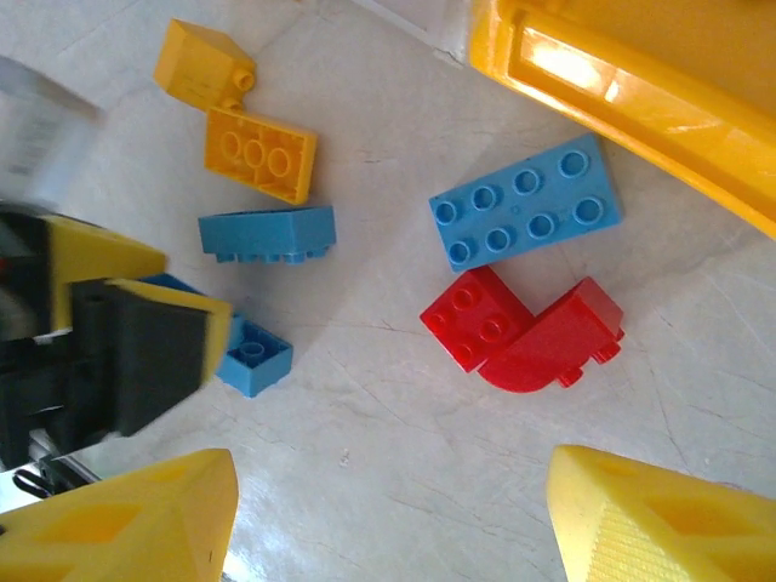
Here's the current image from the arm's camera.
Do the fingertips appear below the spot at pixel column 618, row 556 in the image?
no

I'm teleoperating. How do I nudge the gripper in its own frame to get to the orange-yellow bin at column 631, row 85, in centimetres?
right 6.4 cm, up 6.7 cm, forward 6.8 cm

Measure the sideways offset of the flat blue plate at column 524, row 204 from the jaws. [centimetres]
right 4.9 cm

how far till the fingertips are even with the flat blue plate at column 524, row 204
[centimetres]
10.0 cm

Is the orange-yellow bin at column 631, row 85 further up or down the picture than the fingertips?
up

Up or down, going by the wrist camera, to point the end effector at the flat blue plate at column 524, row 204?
up

